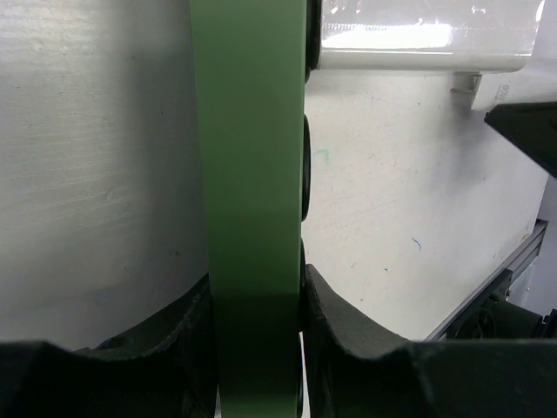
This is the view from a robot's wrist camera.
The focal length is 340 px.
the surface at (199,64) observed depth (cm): 8.3
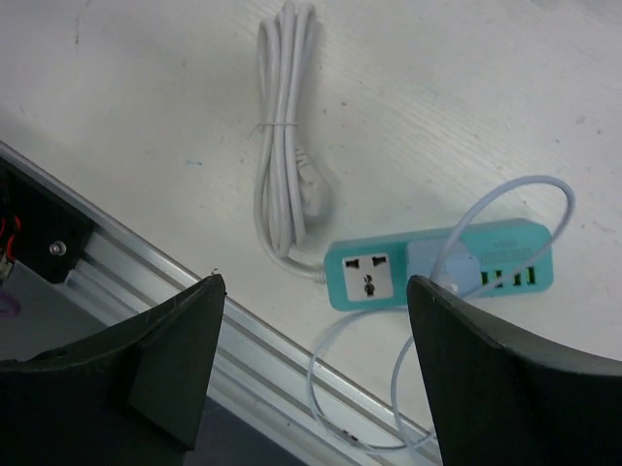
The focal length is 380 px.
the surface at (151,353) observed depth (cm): 8.6
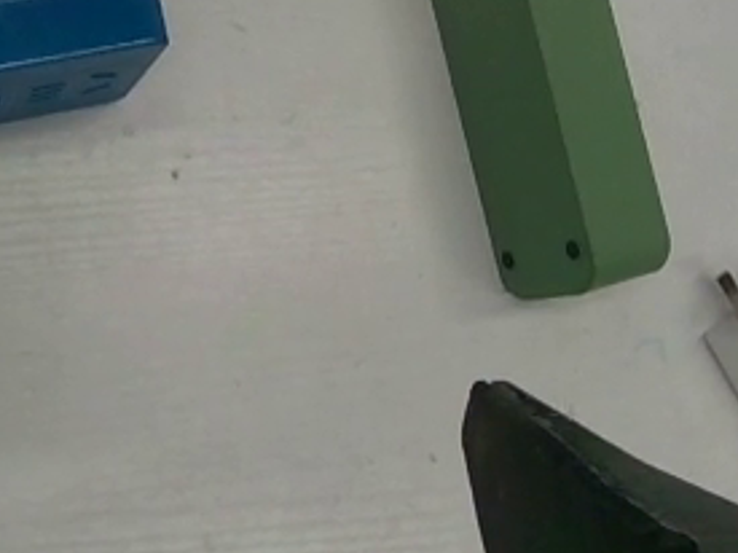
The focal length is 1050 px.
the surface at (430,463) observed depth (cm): 32.1
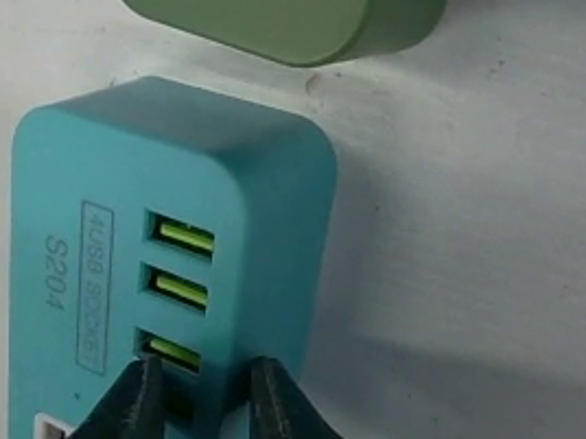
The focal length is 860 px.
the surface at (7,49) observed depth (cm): 17.4
